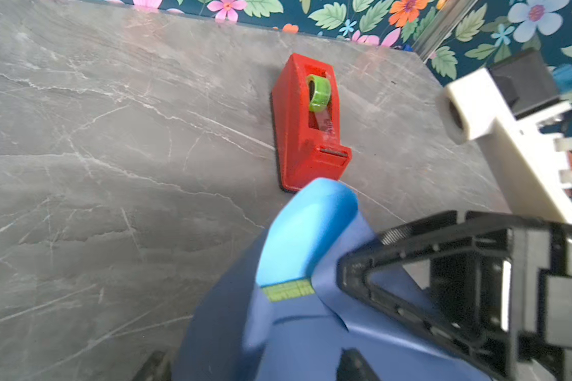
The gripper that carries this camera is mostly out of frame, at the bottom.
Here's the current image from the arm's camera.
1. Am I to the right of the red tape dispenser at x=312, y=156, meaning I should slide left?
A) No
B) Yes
A
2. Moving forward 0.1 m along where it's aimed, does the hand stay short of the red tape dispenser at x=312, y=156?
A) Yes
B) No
A
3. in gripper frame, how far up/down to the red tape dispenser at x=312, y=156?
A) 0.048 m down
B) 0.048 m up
A
